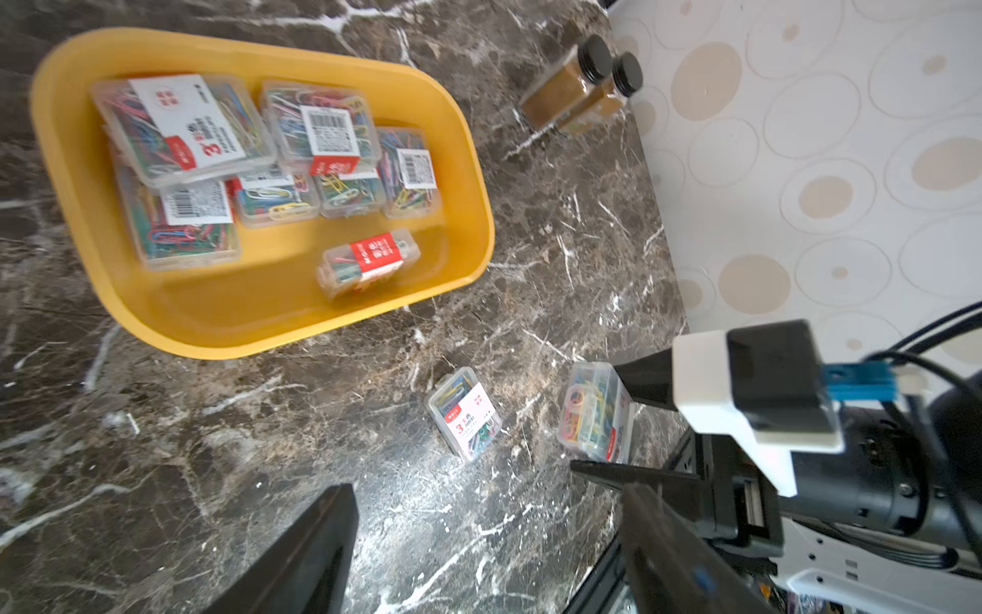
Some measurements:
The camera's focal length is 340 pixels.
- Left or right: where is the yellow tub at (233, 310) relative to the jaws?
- left
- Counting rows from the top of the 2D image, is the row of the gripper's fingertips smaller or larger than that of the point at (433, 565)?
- smaller
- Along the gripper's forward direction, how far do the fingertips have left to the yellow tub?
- 14.6 cm
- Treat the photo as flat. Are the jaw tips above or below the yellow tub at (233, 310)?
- below
